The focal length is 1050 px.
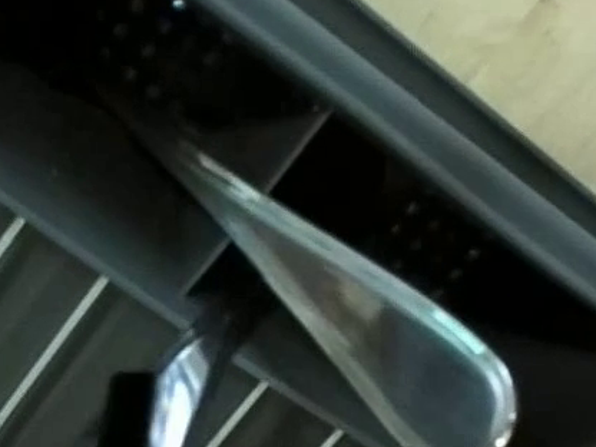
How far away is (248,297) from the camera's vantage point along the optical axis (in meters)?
0.215

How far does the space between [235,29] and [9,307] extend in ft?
0.531

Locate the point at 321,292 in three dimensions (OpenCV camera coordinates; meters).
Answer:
(0.004, 0.013, 0.192)

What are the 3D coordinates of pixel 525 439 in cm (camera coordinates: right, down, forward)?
(5.4, 5.2, 25.5)

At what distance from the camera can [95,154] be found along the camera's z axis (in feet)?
0.753

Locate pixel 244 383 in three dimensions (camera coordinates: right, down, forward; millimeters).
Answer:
(-18, 52, 336)

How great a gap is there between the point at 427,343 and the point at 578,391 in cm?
9.1

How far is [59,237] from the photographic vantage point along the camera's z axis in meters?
0.194

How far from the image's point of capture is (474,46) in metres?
0.359

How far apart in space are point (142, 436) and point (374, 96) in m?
0.089

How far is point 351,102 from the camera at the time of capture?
0.640 feet

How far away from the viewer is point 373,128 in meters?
0.197

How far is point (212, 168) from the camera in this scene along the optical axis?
0.686 feet

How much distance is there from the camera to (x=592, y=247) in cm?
22.6

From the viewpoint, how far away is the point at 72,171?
0.214 meters
